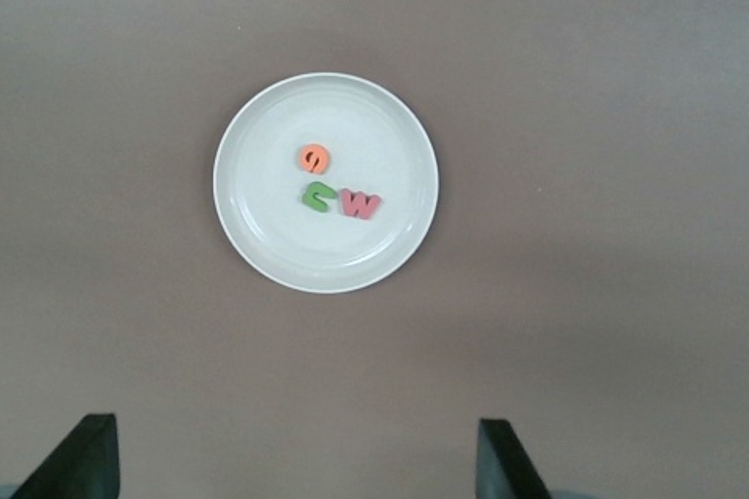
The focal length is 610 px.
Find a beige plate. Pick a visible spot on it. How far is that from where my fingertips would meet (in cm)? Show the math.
Where the fingertips would meet: pixel (303, 431), depth ≈ 16.4 cm
Beige plate: pixel (259, 247), depth ≈ 56.8 cm
Ahead = object depth - fingertip depth = 56.8 - 16.4 = 40.4 cm
Right of the fingertips ≈ -6.7 cm
Down from the fingertips ≈ -2.5 cm
Straight-line distance = sqrt(ahead^2 + right^2 + down^2) = sqrt(40.4^2 + (-6.7)^2 + (-2.5)^2) = 41.0 cm
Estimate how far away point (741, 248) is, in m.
0.57
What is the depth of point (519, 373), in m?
0.60
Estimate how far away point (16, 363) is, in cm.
61.6
